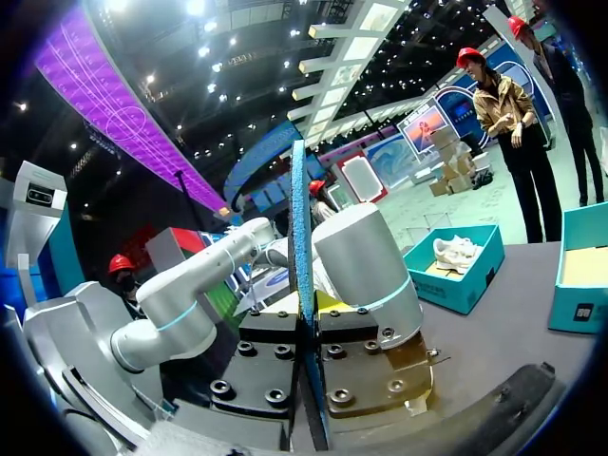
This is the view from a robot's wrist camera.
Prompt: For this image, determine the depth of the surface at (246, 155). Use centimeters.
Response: 741.7 cm

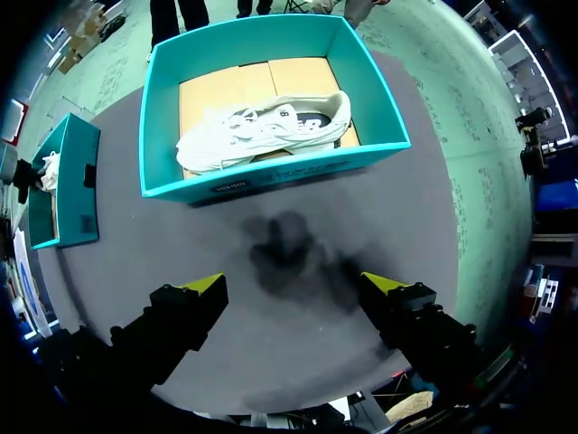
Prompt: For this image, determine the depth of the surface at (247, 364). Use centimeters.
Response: 31.6 cm

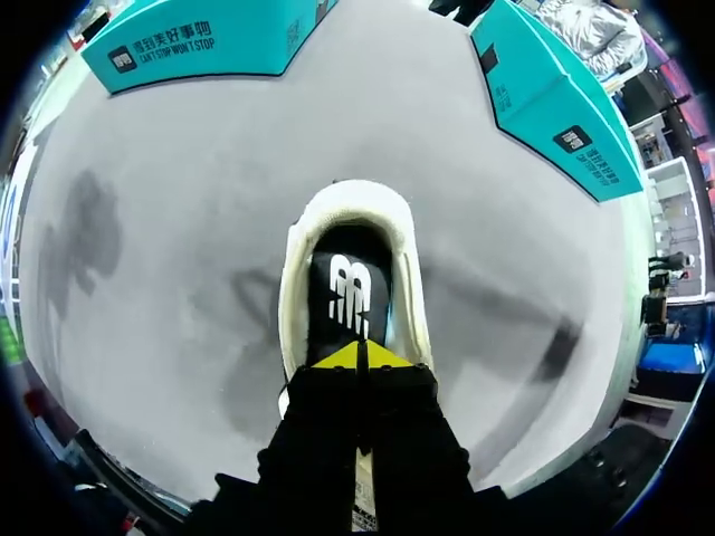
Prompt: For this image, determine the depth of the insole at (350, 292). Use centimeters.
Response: 14.7 cm

